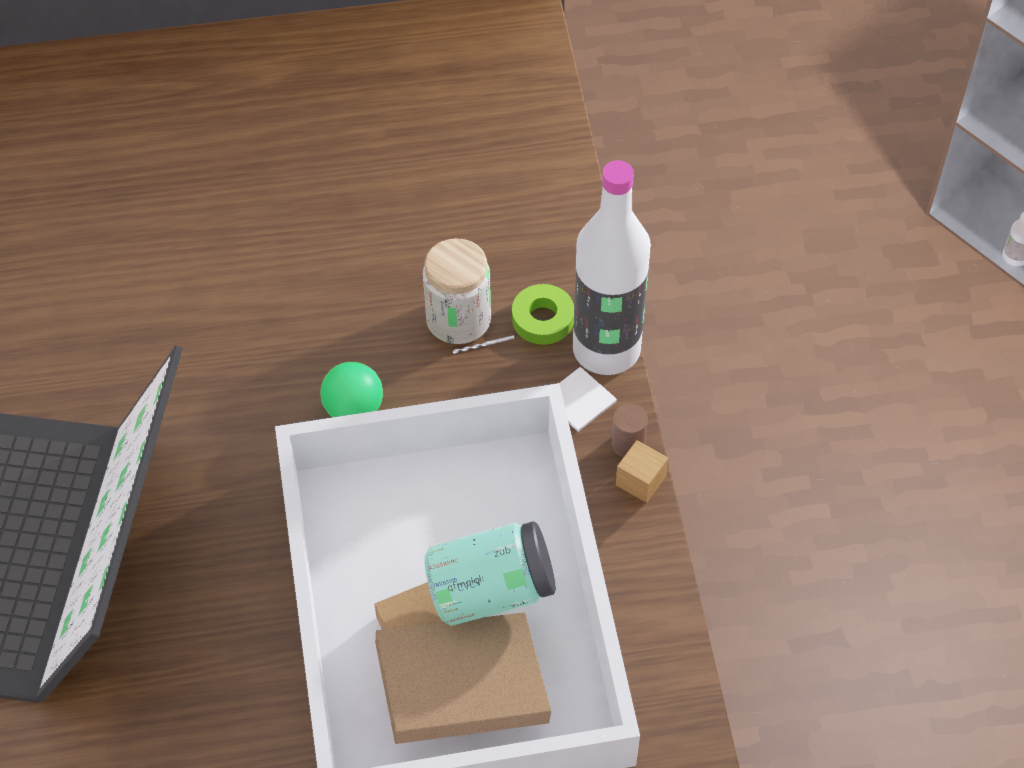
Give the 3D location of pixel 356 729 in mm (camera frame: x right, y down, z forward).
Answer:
(-152, 338, 1784)

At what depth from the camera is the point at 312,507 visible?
1.921m

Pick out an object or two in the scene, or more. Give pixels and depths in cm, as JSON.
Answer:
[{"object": "jar", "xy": [457, 291], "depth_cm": 195.4}]

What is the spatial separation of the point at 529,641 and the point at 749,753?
3.349ft

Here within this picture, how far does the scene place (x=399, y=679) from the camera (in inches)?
68.49

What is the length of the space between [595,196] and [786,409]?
3.231 ft

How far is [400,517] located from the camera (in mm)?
1914

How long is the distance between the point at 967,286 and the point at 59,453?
1782 millimetres

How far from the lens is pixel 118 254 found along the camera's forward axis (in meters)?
2.111

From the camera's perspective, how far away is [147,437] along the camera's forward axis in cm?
176.2

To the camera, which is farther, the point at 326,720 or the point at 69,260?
the point at 69,260

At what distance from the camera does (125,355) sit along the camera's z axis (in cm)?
203.3

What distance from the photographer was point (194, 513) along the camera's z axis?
192.2 centimetres

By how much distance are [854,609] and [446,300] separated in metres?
1.142

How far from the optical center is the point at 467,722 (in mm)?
1714

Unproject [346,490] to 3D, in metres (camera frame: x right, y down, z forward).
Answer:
(-0.175, 0.113, 1.932)

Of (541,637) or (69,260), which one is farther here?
(69,260)

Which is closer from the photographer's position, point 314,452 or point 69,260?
point 314,452
